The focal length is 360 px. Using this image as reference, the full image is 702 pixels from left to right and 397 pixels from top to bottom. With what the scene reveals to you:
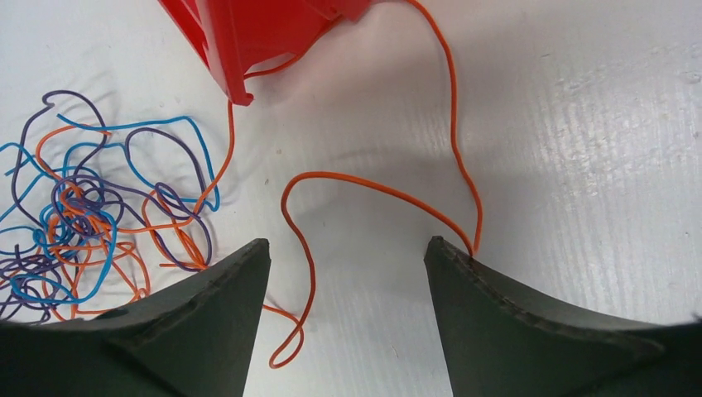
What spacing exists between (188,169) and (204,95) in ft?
0.14

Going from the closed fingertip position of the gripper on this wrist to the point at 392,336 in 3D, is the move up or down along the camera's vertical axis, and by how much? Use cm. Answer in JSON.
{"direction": "down", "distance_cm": 4.6}

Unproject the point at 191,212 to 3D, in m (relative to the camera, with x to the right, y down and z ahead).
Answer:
(-0.089, 0.006, 0.197)

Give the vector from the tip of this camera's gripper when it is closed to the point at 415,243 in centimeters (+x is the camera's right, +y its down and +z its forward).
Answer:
(2.9, 0.1, 0.7)

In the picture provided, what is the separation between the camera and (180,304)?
0.08 metres

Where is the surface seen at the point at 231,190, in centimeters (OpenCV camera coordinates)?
(-6.3, -0.6, 18.8)

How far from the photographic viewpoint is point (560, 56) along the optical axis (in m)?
0.13

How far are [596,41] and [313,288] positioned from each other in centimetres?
15.4

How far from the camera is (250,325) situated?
0.390 ft

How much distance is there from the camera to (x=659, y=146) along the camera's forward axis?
120 millimetres

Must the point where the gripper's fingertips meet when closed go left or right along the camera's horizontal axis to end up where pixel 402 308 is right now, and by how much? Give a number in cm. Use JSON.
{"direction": "right", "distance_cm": 2.5}

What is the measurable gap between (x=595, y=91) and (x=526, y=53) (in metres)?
0.03

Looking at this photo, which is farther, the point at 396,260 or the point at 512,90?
the point at 396,260

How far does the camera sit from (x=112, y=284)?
237mm

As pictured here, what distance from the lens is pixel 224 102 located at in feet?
0.59

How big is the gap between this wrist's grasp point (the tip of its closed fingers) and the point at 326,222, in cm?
2.5

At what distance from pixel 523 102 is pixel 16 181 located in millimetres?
329

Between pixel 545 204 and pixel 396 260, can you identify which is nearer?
pixel 545 204

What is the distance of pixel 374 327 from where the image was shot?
6.74 inches

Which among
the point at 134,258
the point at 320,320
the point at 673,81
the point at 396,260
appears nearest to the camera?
the point at 673,81

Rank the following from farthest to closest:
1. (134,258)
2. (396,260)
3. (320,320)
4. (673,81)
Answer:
(134,258), (320,320), (396,260), (673,81)

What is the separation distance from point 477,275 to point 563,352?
0.04 m

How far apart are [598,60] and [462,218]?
0.07 m

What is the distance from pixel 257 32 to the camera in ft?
0.39

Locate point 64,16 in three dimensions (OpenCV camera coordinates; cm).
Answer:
(-16.9, -10.9, 20.9)

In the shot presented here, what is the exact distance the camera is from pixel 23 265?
26.2cm

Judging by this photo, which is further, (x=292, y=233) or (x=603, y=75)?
(x=292, y=233)
